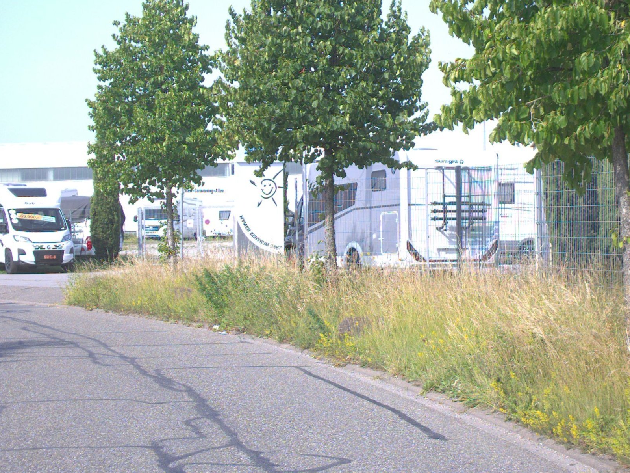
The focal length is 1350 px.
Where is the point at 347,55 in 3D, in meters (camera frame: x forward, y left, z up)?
(17.91, -0.43, 2.38)

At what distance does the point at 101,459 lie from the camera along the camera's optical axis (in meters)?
8.09

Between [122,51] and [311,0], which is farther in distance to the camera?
[122,51]

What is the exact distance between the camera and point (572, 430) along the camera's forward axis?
8.51m

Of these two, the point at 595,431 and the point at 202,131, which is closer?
the point at 595,431

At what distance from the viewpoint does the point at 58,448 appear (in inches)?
333

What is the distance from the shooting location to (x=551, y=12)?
399 inches

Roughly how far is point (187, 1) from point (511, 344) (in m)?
15.1

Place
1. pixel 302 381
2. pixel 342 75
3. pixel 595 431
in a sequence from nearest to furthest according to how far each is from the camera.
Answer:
pixel 595 431, pixel 302 381, pixel 342 75

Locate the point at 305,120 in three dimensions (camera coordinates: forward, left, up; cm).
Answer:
(1730, 12, 148)

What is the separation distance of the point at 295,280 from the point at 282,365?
3687mm

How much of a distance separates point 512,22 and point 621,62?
0.94 metres

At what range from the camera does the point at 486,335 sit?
10994 mm

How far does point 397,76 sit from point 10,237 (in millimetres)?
27608

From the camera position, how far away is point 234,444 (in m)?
8.70

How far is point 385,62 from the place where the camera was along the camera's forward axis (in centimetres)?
1740

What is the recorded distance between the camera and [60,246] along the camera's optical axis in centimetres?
4195

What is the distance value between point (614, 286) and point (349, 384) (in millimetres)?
2427

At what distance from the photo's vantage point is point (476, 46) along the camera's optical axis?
10441mm

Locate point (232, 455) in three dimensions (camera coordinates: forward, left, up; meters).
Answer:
(8.36, 0.51, -1.34)

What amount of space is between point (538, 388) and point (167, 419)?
105 inches

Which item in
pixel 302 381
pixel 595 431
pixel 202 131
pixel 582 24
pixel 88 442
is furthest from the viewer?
pixel 202 131

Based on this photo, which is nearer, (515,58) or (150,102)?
(515,58)
